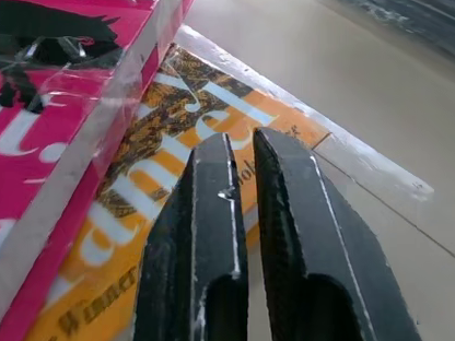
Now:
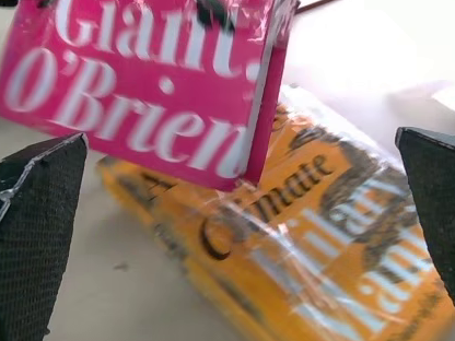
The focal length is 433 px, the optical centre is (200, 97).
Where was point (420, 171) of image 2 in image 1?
on the gripper
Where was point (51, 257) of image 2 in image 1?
on the gripper
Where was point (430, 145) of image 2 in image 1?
on the gripper
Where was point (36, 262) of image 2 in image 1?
on the gripper
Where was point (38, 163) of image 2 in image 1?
on the gripper
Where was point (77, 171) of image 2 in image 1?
on the gripper
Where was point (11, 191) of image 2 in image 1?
on the gripper
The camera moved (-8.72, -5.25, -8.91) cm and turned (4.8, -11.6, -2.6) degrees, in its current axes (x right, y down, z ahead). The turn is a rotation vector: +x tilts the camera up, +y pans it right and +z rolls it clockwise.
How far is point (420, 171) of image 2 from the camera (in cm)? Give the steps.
In image 1: it moves with the camera, so can't triangulate
Depth by eye: about 9.3 cm
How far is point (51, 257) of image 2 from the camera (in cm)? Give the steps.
In image 1: it moves with the camera, so can't triangulate
Depth by eye: about 8.0 cm
